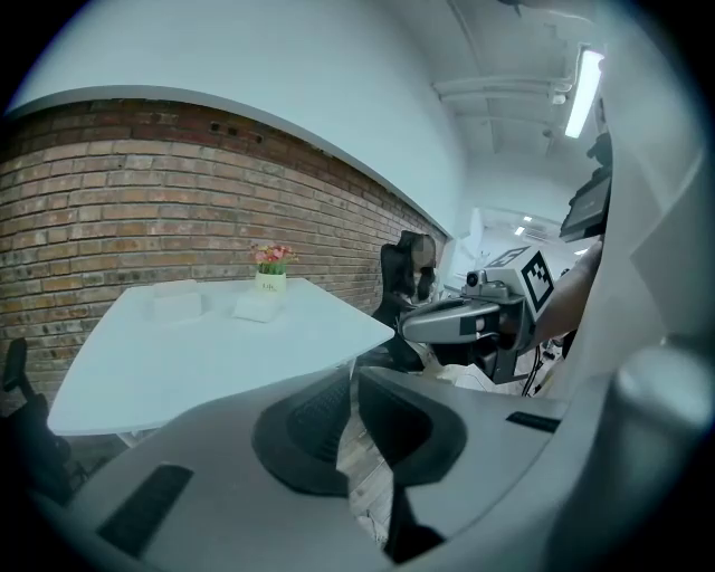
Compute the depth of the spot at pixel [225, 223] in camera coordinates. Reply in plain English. It's about 56.0 cm away.
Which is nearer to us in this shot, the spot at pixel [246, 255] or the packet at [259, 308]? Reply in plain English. The packet at [259, 308], I think.
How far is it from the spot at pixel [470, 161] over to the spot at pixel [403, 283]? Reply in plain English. Estimated: 319.8 cm.
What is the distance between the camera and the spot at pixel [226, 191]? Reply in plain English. It's 52.0 cm away.
